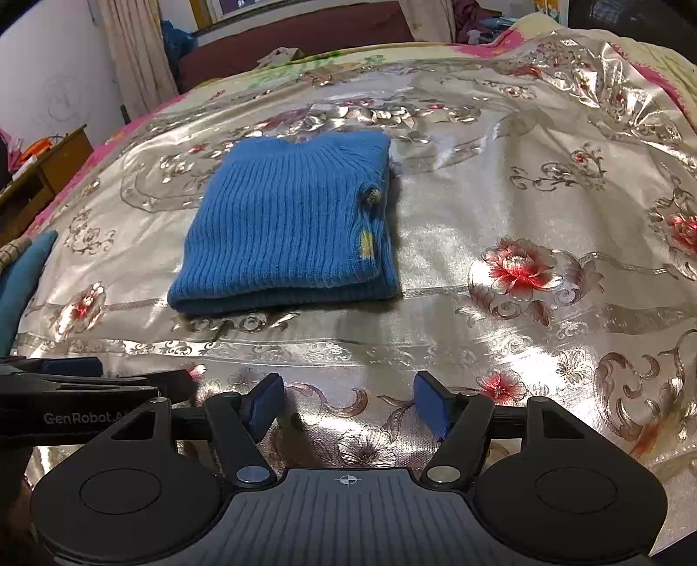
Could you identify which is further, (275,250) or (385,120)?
(385,120)

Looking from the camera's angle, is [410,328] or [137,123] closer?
[410,328]

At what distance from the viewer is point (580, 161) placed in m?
0.299

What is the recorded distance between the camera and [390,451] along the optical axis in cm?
13.9

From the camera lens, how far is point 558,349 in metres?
0.154

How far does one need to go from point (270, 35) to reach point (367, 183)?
7.163 ft

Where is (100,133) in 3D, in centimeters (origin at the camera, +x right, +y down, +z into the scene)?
(-181.8, -122.4, 161.3)

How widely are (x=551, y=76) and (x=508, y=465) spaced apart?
0.818 metres

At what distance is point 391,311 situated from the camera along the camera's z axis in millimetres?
208

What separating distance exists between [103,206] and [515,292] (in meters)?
0.583

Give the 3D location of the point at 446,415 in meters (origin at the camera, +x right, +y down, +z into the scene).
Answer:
(0.030, 0.035, 0.092)

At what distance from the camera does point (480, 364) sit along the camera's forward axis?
0.551 feet

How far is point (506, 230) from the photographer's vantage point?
0.227m

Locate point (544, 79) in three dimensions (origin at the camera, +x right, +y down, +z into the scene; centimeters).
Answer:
(42.6, -48.3, 49.0)

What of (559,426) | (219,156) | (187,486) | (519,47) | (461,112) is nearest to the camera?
(187,486)

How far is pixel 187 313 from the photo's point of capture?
0.763 ft

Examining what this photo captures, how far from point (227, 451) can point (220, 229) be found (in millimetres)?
210

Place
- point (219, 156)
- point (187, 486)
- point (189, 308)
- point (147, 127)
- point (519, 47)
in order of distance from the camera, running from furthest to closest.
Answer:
point (147, 127) > point (519, 47) > point (219, 156) > point (189, 308) > point (187, 486)

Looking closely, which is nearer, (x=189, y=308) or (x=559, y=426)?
(x=559, y=426)

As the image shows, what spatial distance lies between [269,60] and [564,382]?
2072mm

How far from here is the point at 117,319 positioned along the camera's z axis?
24.8 centimetres

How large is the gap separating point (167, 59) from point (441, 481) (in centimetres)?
272.4

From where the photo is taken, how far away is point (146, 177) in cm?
45.3
